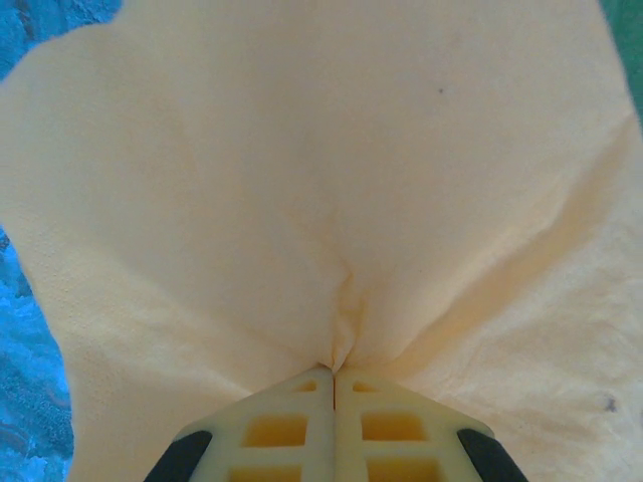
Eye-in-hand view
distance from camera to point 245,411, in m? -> 0.070 m
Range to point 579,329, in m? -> 0.161 m
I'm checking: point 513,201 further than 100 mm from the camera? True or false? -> true
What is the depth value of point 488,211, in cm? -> 15.8 cm
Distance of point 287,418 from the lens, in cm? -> 7.1 cm
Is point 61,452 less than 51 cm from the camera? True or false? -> true
